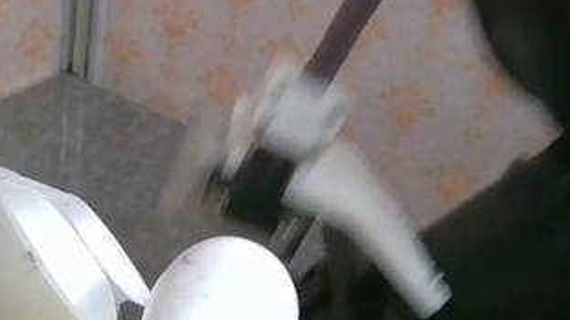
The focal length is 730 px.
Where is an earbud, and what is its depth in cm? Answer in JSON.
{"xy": [225, 311], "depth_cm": 6.7}
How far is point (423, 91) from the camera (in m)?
0.721
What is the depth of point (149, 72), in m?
0.887
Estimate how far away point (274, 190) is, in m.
0.175
